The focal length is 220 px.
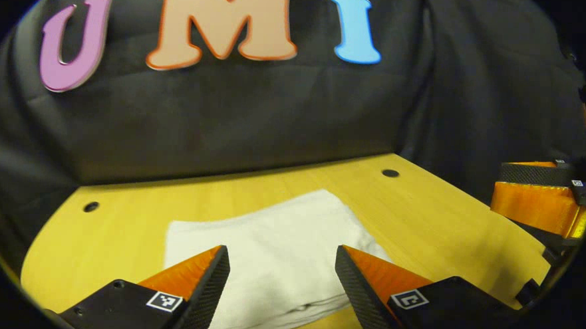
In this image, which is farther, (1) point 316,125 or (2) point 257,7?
(1) point 316,125

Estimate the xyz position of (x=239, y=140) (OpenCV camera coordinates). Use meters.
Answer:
(-0.123, -0.063, 0.477)

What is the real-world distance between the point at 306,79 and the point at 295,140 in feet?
0.568

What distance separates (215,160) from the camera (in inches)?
19.07

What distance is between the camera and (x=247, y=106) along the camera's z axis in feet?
1.450

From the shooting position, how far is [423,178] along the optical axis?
1.722 ft

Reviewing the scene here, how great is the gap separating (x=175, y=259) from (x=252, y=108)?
1.215 feet

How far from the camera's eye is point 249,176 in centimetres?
54.2

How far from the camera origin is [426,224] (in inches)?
13.72

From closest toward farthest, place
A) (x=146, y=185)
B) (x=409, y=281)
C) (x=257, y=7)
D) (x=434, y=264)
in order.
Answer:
(x=409, y=281) → (x=434, y=264) → (x=257, y=7) → (x=146, y=185)

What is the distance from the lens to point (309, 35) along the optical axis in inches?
16.02

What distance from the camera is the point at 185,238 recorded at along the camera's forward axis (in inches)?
11.64

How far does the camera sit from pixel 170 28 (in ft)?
0.933

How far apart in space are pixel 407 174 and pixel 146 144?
0.682 meters

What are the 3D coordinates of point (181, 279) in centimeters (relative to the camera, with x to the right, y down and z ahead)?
(-6.0, 7.2, 8.9)

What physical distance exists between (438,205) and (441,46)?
0.702m

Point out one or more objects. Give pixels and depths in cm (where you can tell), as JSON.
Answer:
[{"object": "wooden table", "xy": [445, 216], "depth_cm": 36.3}, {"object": "white trousers", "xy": [271, 248]}]

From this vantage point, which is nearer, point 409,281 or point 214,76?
point 409,281
